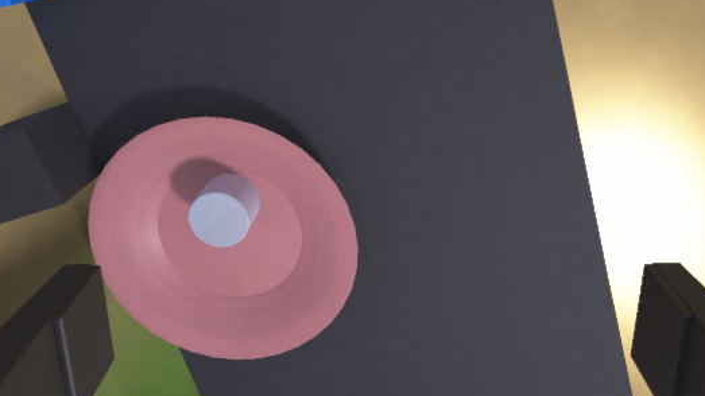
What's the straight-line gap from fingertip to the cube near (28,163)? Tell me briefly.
roughly 9.6 in
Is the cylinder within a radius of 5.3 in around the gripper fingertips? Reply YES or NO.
NO
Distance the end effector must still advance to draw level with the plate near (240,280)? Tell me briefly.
8.2 in or so.
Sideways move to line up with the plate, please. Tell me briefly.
2.9 in left or so.
